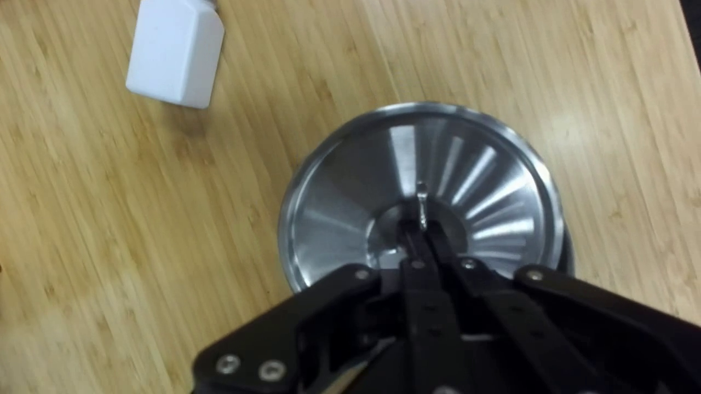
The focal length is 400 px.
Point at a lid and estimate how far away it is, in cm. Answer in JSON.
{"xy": [405, 163], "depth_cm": 17.2}
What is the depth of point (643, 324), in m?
0.098
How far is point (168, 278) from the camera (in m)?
0.288
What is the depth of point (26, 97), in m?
0.286
